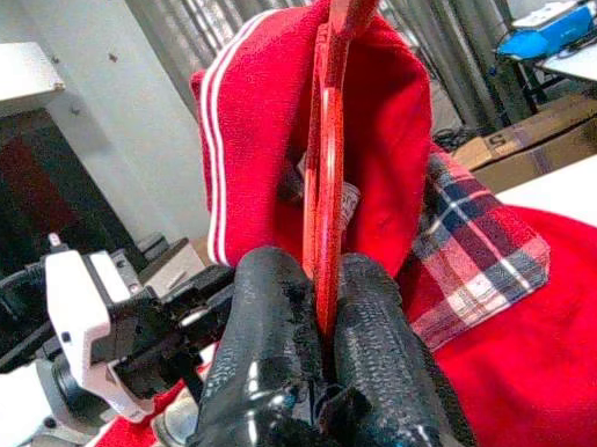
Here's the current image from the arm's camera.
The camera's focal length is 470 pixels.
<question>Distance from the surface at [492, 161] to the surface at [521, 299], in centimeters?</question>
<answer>108.5 centimeters</answer>
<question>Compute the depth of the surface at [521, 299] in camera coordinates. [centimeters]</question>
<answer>22.7 centimeters</answer>
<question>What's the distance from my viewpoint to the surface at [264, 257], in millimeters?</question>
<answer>81 millimeters</answer>
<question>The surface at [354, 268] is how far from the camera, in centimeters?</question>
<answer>8.4 centimeters</answer>
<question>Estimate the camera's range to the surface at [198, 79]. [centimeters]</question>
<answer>22.8 centimeters</answer>
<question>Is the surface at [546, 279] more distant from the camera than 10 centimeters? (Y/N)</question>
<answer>Y</answer>
